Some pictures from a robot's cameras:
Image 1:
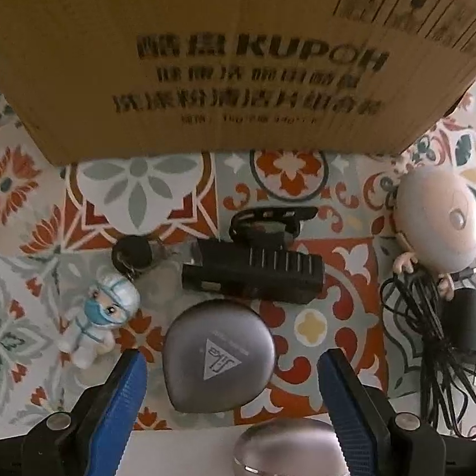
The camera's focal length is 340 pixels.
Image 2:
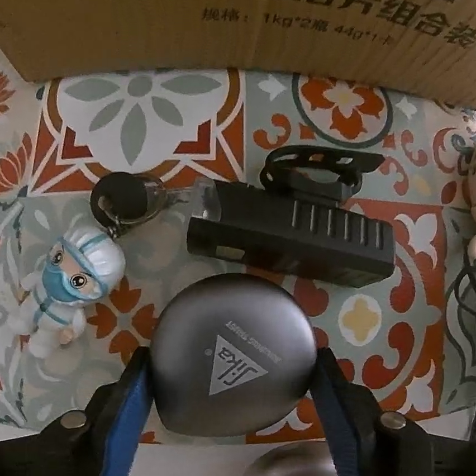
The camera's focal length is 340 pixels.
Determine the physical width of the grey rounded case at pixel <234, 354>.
About 5.2 cm
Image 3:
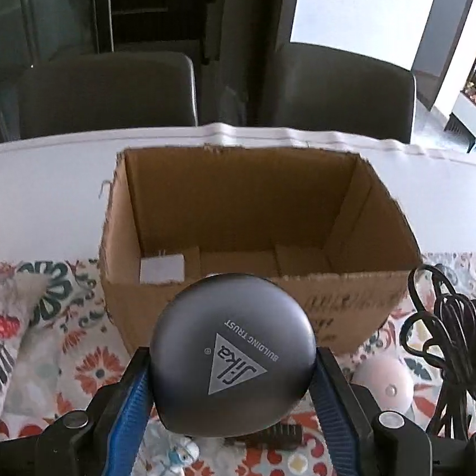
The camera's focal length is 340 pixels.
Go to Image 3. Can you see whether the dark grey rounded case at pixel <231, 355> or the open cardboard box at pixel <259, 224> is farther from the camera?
The open cardboard box
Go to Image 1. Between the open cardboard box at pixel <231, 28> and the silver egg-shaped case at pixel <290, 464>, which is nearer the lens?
The open cardboard box
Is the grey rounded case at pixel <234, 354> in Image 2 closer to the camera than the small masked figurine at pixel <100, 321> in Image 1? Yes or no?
Yes
